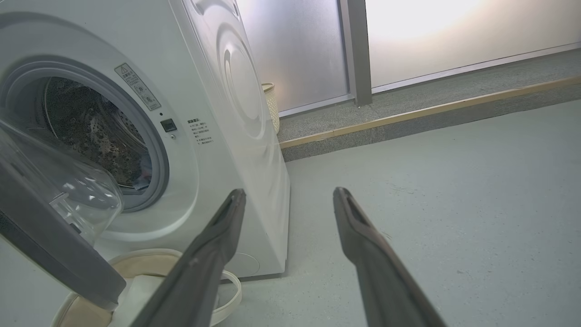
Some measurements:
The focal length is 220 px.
Let me check the distance from the surface at (401,139) to the surface at (473,37). Roughly is fine.
Answer: 634 mm
Is the surface at (406,82) less than 600 mm out from the lens? Yes or no?
Answer: no
Which is farther out, the surface at (401,139) or the surface at (430,236)?
Answer: the surface at (401,139)
Which is closer to where the photo was taken from, the surface at (473,37) or the surface at (91,138)?
Answer: the surface at (91,138)
